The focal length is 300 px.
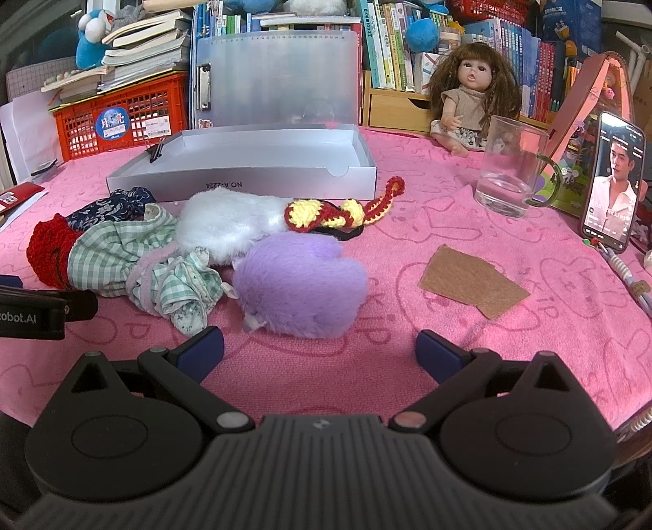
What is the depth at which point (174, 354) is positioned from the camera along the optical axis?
0.301 feet

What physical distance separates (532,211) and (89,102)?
2.812 feet

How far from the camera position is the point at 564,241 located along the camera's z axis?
0.826 feet

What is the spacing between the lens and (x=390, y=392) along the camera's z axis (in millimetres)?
133

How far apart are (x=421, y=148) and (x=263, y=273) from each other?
429 mm

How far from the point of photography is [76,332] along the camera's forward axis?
0.479 ft

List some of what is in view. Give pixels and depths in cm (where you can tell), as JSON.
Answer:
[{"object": "brown card", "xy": [472, 281], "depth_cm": 19.8}, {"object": "grey box", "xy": [244, 179], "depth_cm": 27.7}, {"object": "phone", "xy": [611, 179]}, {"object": "glass mug", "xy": [509, 171]}, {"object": "doll", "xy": [468, 97], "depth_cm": 46.2}]

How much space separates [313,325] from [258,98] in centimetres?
53.1

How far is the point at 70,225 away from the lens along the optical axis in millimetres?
194

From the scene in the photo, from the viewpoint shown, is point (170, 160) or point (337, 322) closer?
point (337, 322)

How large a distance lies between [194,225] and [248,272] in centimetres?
4.4

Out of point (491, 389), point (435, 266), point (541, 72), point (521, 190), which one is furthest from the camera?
point (541, 72)

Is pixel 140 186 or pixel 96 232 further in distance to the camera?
pixel 140 186

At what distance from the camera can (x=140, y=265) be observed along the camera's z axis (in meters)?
0.146

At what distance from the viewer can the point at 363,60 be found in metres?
0.547

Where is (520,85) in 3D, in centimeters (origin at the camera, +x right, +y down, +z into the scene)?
(48.4, -42.7, 53.2)

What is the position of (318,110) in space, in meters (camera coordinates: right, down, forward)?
(-0.008, -0.294, 0.544)

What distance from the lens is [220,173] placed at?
0.273 m
